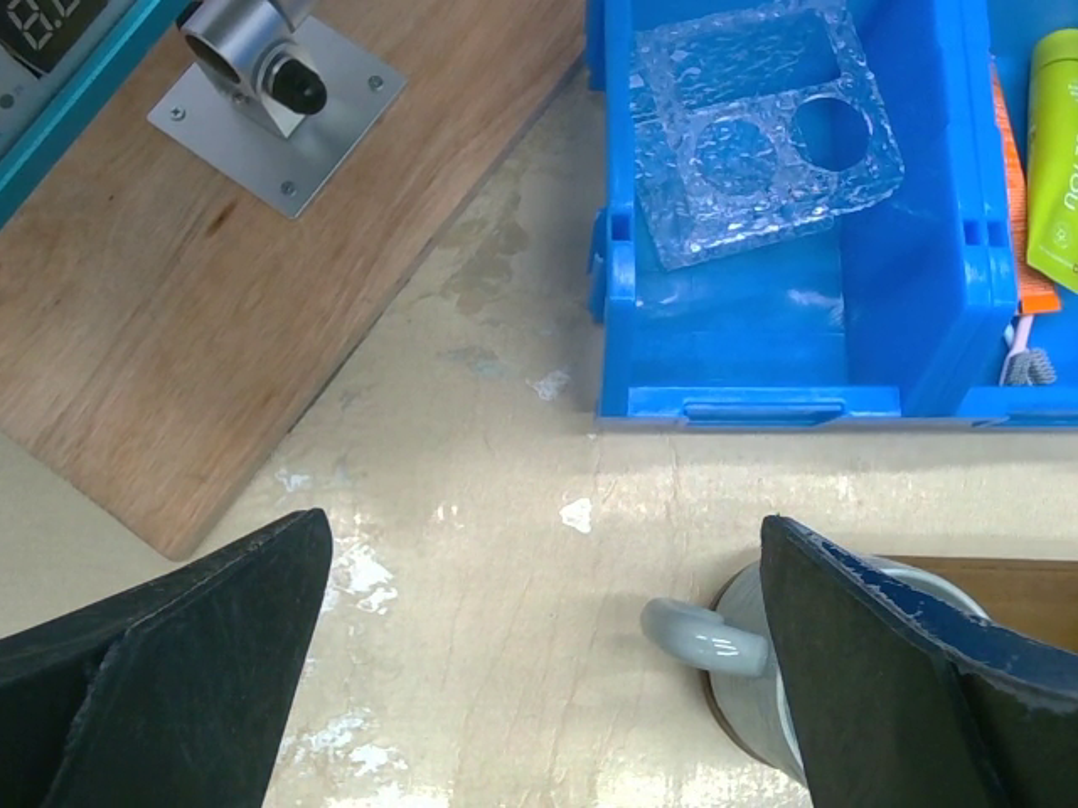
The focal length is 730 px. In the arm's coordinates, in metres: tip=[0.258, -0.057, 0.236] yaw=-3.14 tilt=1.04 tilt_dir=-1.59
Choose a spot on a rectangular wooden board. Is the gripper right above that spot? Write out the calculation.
Rectangular wooden board: pixel (155, 318)
Where the gripper would land: (546, 543)
Error right in the image ≈ -0.202 m
Error up in the image ≈ 0.110 m
Image right, in the arm's axes = (cos(yaw), sin(yaw)) = (cos(-3.14), sin(-3.14)) = (-1.000, -0.002)
Image up, in the arm's axes = (-sin(yaw), cos(yaw)) = (0.002, -1.000)
Move = error right · image right + error up · image up = -0.202 · (-1.000, -0.002) + 0.110 · (0.002, -1.000) = (0.202, -0.110) m
New position = tip + move = (0.258, -0.057) + (0.202, -0.110) = (0.460, -0.167) m
Distance to move = √(0.202² + (-0.110)²) = 0.230 m
Lined up (within 0.02 m)? 0.230 ≥ 0.02, so no
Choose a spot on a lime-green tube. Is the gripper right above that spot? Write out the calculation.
Lime-green tube: pixel (1061, 122)
Where the gripper would land: (546, 543)
Error right in the image ≈ 0.271 m
Error up in the image ≈ 0.223 m
Image right, in the arm's axes = (cos(yaw), sin(yaw)) = (cos(-3.14), sin(-3.14)) = (-1.000, -0.002)
Image up, in the arm's axes = (-sin(yaw), cos(yaw)) = (0.002, -1.000)
Move = error right · image right + error up · image up = 0.271 · (-1.000, -0.002) + 0.223 · (0.002, -1.000) = (-0.271, -0.224) m
New position = tip + move = (0.258, -0.057) + (-0.271, -0.224) = (-0.013, -0.281) m
Distance to move = √((-0.271)² + (-0.224)²) = 0.352 m
Lined up (within 0.02 m)? 0.352 ≥ 0.02, so no
